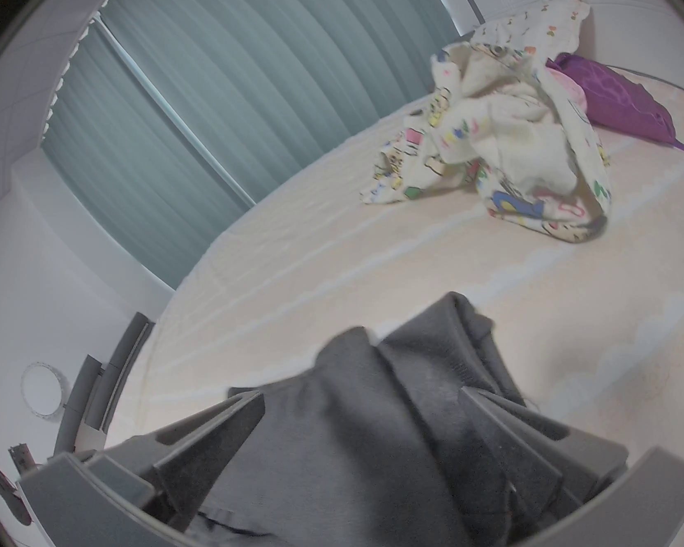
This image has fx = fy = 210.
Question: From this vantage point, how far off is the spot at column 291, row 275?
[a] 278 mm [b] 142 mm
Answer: a

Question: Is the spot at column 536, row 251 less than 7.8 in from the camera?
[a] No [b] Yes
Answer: b

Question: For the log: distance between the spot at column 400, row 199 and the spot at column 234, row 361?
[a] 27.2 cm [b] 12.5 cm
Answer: a

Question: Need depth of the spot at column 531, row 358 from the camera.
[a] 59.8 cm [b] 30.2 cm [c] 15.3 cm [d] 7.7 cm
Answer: d

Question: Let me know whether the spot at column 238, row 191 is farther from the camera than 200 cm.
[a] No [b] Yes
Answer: a

